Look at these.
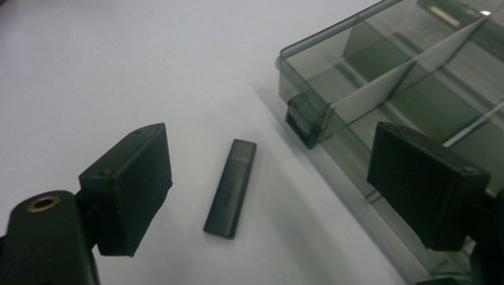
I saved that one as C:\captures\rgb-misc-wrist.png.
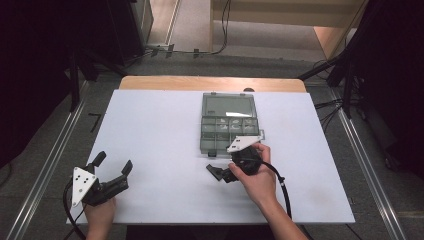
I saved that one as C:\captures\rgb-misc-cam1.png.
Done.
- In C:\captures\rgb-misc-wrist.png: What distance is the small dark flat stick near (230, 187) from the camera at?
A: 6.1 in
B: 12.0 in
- A
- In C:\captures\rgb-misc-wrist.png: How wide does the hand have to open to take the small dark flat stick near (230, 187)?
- 0.6 in.
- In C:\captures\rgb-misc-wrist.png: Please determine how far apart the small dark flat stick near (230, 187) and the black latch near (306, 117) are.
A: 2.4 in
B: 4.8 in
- A
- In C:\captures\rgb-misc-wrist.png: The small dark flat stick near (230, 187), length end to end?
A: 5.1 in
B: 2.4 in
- B
